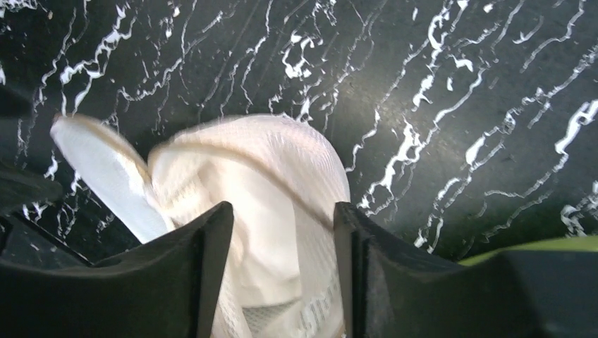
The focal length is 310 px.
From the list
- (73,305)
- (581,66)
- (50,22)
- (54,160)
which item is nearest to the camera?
(73,305)

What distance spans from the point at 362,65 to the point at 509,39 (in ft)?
0.408

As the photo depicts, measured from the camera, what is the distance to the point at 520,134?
267 mm

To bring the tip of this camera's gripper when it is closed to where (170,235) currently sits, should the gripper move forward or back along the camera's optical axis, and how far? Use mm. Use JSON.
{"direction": "back", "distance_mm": 53}

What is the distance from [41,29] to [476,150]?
465 millimetres

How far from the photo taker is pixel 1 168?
149 mm

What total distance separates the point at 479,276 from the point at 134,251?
3.19 inches

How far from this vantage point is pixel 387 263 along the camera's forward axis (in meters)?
0.070

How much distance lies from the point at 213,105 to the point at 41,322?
0.943 ft

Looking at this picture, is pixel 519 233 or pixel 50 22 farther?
pixel 50 22

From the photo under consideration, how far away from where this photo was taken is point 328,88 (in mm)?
288

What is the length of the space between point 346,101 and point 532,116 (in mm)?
162

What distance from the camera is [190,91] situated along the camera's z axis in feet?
1.022

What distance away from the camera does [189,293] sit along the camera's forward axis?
3.45 inches

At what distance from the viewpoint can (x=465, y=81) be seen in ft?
0.879

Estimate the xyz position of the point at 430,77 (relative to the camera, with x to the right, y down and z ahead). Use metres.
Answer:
(0.117, -0.085, 0.272)

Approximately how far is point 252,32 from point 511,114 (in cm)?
24.8

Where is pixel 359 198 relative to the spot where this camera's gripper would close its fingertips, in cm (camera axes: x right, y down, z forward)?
(6.7, 0.9, 15.0)

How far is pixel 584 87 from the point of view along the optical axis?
254 mm

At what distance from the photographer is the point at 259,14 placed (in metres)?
0.289

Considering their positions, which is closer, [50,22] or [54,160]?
[50,22]

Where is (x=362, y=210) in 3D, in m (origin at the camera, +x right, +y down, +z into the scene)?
(0.062, 0.038, 0.300)

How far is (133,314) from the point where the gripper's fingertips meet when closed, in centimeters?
9.5

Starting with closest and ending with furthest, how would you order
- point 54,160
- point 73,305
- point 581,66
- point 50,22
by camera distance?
point 73,305
point 581,66
point 50,22
point 54,160

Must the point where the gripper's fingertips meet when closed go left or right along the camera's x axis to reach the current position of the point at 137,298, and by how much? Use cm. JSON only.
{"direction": "left", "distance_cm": 2.3}

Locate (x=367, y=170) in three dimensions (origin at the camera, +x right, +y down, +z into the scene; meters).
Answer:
(0.066, -0.001, 0.294)
